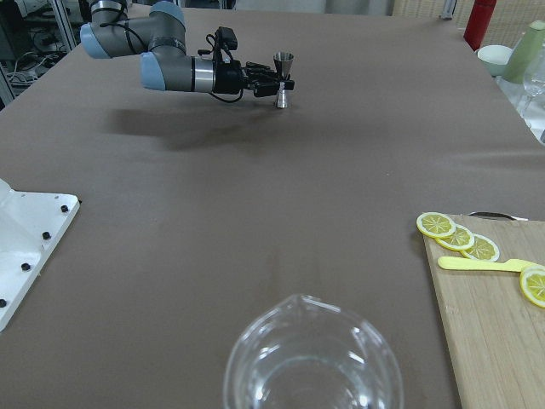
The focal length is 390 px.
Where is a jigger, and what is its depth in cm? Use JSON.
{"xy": [283, 59], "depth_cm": 88.5}
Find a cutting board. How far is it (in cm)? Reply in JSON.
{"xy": [495, 328], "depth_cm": 49.8}
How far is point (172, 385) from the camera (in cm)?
45.7
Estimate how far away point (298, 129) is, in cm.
86.0
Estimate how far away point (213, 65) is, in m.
0.790
